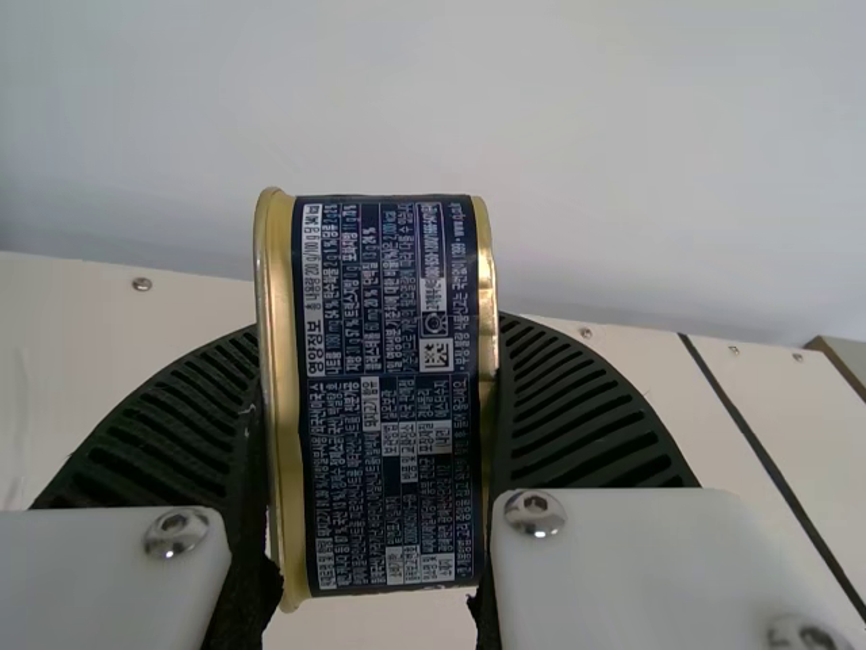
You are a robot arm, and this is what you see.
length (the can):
0.079m
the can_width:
0.044m
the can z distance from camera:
0.102m
